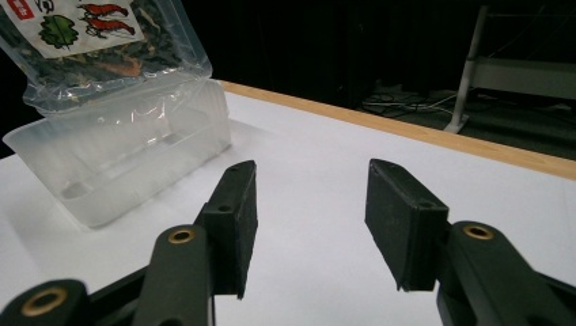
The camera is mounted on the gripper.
the bag at [102, 48] distance from viewpoint (centimeters)	27.6
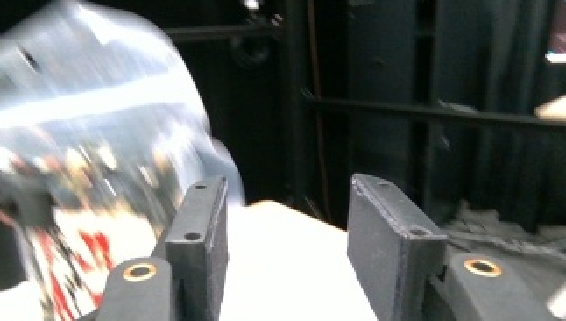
the bag at [86, 144] distance from viewpoint (centimeters)	15.6
